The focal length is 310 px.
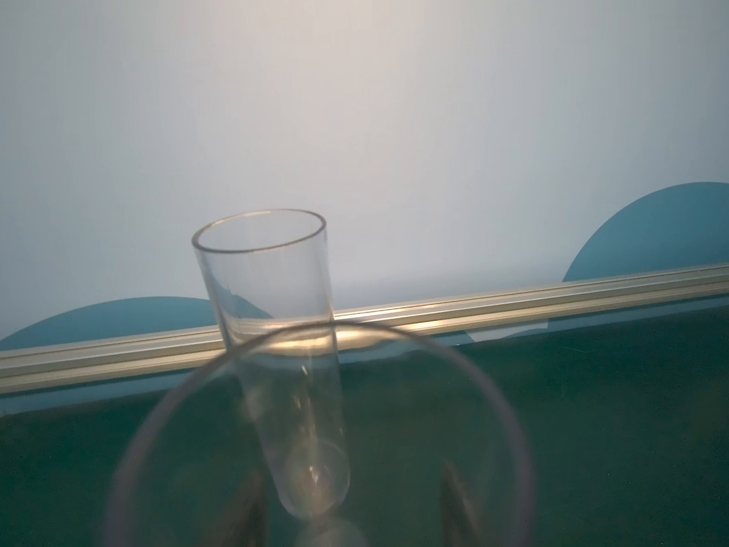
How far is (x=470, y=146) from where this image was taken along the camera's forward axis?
0.333 m

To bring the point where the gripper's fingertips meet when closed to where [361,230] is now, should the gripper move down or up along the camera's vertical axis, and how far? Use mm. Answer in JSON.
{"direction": "up", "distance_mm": 101}

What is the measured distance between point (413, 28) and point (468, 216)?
174 mm

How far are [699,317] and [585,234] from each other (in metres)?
0.277

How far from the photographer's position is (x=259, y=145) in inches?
11.36

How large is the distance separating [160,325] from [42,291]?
0.354 ft

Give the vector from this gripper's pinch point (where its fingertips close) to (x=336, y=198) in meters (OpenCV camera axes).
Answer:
(-0.025, -0.130, 0.234)

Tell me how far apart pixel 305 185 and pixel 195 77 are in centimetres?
11.6

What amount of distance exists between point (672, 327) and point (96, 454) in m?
0.766

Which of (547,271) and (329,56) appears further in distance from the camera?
(547,271)

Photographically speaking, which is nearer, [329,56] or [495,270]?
[329,56]

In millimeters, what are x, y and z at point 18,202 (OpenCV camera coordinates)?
(-304, -59, 262)

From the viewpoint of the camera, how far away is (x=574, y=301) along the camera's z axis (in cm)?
40.2

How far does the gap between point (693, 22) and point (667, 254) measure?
0.255 m

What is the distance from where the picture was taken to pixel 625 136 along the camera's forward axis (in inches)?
14.51

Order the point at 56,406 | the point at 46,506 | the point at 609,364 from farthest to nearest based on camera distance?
1. the point at 609,364
2. the point at 56,406
3. the point at 46,506

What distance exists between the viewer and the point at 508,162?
1.146 ft

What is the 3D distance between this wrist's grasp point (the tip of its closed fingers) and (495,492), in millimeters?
153

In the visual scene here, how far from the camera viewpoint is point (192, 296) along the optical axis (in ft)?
1.071

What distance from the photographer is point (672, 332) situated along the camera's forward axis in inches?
18.29

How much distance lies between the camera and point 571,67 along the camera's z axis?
0.326m

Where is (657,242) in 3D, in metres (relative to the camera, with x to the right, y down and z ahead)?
(0.395, -0.037, 0.441)

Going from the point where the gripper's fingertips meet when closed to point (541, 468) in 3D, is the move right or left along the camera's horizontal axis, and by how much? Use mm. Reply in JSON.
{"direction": "right", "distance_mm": 172}

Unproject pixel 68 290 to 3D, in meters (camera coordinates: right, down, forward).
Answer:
(-0.301, 0.016, 0.296)

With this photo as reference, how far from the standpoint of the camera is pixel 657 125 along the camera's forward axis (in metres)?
0.371

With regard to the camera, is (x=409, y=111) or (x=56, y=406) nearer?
(x=409, y=111)

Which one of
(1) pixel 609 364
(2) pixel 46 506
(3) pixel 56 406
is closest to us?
(2) pixel 46 506
